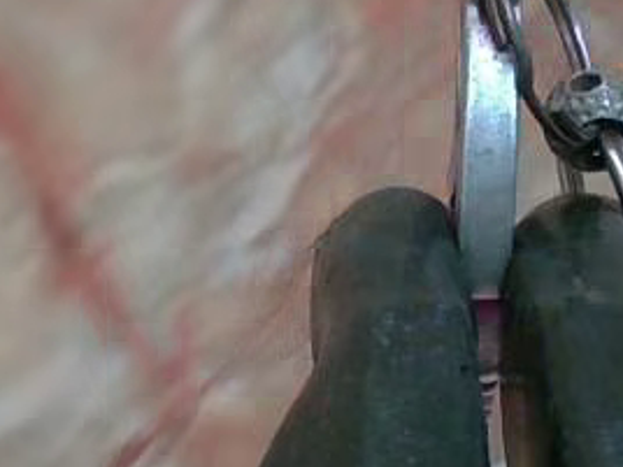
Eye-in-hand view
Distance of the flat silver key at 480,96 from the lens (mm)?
91

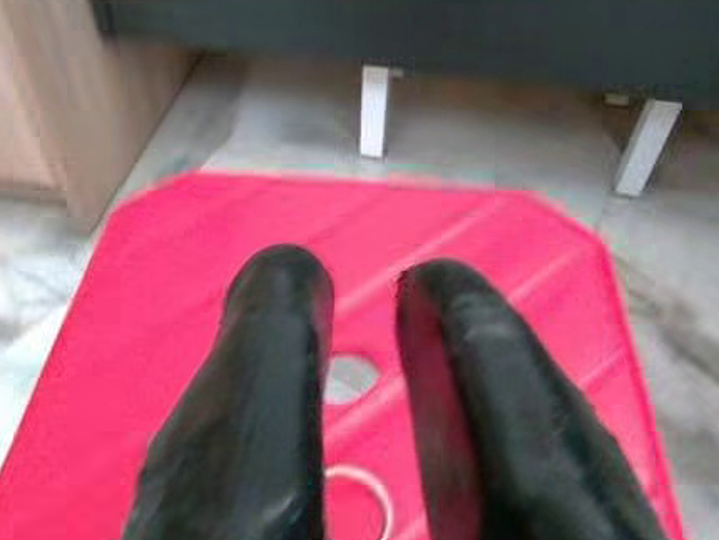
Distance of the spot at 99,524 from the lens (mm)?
239

